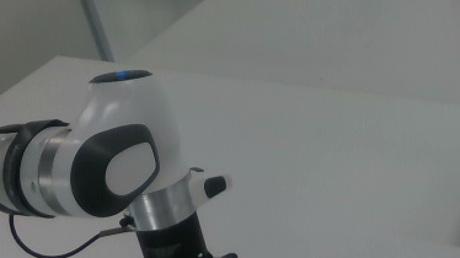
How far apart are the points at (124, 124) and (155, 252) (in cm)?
17.2
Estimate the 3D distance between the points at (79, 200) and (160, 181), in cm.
11.5
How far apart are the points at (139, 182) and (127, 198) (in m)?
0.021
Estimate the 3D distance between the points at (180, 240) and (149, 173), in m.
0.117
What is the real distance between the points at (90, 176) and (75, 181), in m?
0.015
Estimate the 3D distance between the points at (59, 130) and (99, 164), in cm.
7.0
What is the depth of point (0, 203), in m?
0.791
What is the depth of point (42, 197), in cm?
74.9
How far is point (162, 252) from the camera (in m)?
0.860
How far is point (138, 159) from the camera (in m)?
0.765
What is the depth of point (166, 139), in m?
0.822
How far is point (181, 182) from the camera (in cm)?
84.4
